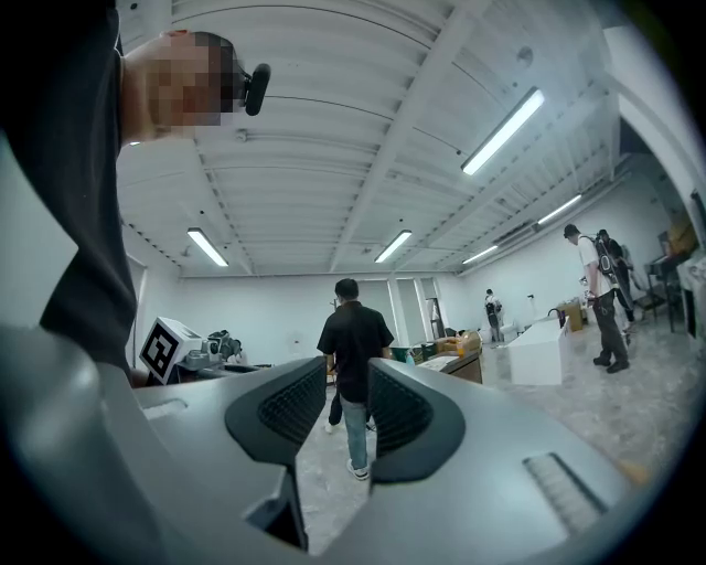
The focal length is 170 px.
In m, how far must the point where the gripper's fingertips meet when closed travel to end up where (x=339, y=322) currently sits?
1.076

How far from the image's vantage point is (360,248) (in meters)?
3.451

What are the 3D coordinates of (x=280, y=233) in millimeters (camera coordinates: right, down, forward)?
(-1147, -728, 2558)

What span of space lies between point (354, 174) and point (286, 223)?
1241 mm

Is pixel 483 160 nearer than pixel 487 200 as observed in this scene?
Yes

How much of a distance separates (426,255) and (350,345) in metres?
3.778

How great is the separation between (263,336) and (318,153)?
344.8 cm

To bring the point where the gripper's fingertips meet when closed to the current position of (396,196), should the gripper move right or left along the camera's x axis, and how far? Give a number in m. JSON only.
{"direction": "right", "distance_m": 0.639}

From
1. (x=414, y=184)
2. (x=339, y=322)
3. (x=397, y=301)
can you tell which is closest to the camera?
(x=339, y=322)

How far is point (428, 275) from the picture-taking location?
15.816ft

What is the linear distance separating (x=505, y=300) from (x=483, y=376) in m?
2.843

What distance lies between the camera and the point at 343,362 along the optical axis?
109.6 cm

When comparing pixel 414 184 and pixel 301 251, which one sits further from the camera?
pixel 301 251

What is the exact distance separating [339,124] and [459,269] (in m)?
5.109

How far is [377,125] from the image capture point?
3.891ft

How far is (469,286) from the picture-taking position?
4.678 metres

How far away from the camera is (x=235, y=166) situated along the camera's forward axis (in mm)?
1292

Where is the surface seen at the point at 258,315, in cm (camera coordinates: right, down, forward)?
(-202.1, 81.6, 333.4)

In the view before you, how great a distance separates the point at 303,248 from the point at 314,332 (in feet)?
6.097

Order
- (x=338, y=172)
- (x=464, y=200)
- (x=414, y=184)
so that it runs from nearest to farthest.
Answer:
(x=338, y=172)
(x=414, y=184)
(x=464, y=200)

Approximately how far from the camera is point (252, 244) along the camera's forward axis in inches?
105.03

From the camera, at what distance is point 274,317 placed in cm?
343.0

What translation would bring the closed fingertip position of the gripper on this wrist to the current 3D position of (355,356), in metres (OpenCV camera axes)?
(0.040, 0.495, 0.982)

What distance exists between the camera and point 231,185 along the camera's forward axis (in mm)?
1499

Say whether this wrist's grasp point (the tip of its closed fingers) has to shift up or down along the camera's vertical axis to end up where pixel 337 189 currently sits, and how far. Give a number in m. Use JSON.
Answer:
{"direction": "up", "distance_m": 1.139}

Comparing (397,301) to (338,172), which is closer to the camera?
(338,172)

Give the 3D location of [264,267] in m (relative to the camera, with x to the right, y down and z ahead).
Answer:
(-1.960, -0.233, 3.513)
